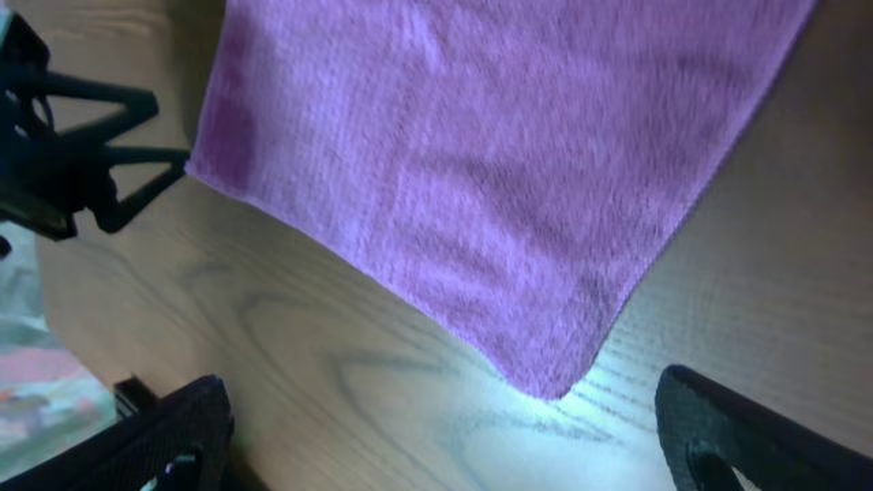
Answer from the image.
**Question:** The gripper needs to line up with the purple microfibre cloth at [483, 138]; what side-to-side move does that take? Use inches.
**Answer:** 0.9 inches right

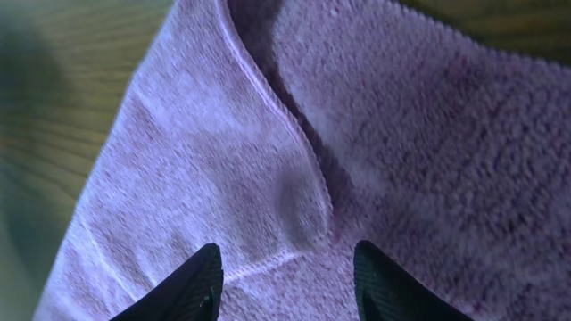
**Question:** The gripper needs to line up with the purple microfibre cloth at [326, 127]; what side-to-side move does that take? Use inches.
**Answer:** 0.6 inches right

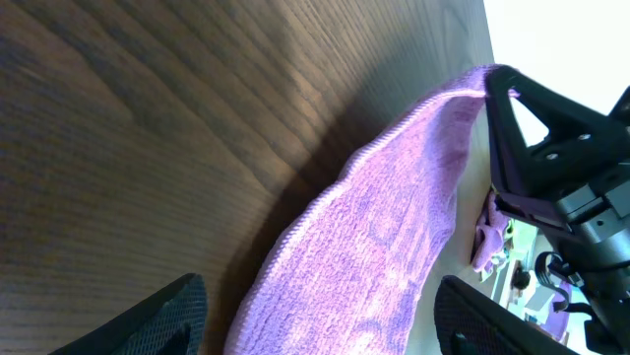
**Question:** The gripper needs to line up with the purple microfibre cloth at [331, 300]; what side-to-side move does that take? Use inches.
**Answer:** 0.4 inches right

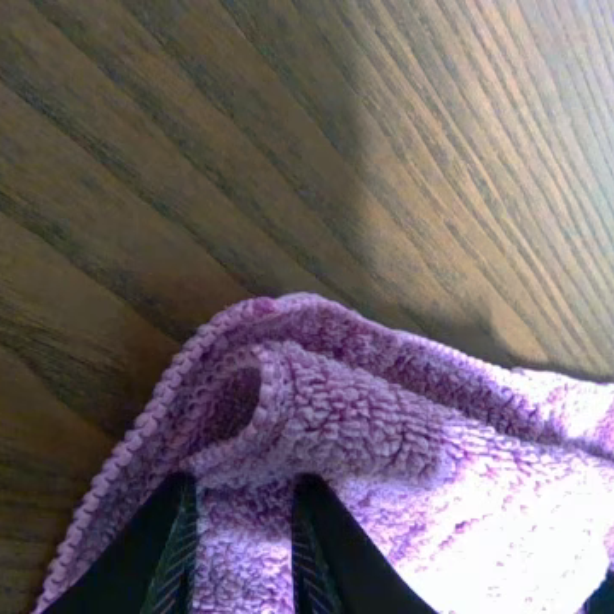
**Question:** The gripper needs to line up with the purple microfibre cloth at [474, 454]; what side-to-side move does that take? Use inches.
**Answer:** 2.1 inches right

